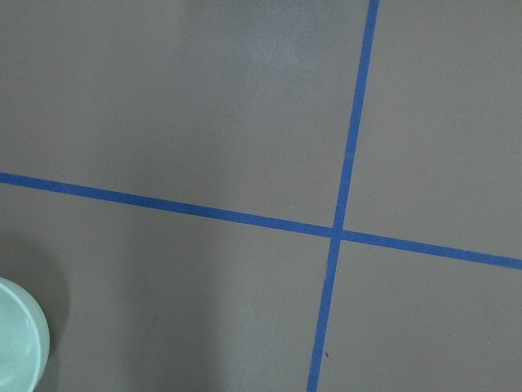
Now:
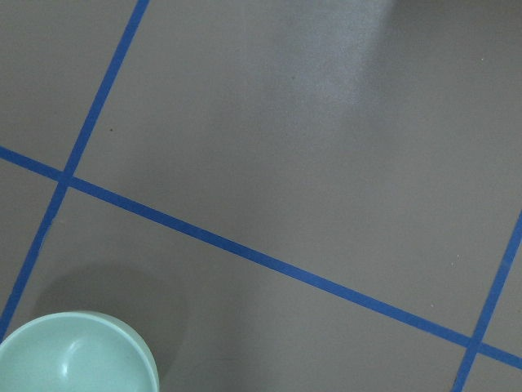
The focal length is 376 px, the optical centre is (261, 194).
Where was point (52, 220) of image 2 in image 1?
out of view
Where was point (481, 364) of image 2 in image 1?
[346, 249]
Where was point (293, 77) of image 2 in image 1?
[122, 31]
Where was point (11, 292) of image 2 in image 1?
out of view
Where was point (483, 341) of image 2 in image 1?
[344, 229]
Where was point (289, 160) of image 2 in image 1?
[134, 106]
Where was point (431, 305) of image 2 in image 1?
[290, 207]
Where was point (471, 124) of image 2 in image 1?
[291, 39]
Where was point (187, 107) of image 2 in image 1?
[30, 78]
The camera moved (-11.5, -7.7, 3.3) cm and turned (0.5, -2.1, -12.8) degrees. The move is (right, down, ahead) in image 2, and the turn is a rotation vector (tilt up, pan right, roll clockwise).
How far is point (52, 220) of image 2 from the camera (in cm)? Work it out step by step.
Same point in image 1: out of view, so can't triangulate
Estimated depth ≈ 34.2 cm
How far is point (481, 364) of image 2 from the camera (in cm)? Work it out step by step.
Same point in image 1: (346, 249)
Lens distortion: small
Without the rotation = (346, 249) rotated by (-0.5, 2.1, 12.8) degrees = (346, 272)
Disparity in x = 346 − 481 = -135 px
Pixels from centre = 346 − 261 = 85 px
Depth = (focal length × move right − pixels from centre × move ahead) / disparity = (376 × (-11.5) − 85 × 3.3) / (-135) = (-4324 − 280.5) / (-135) = -4604.5 / (-135) = 34.1 cm
